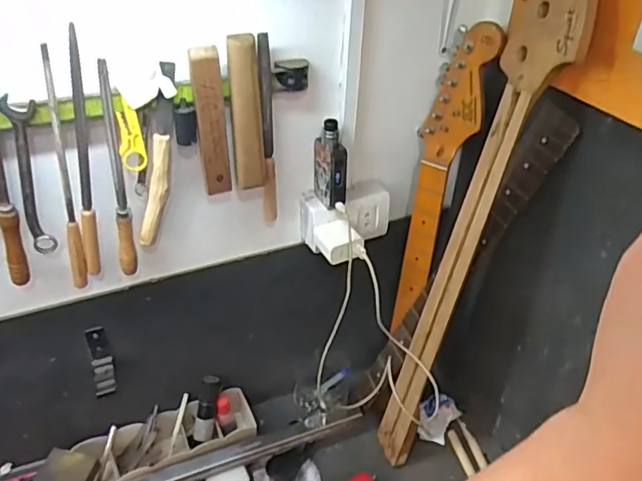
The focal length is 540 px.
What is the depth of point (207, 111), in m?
0.61
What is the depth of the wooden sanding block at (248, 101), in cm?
61.9
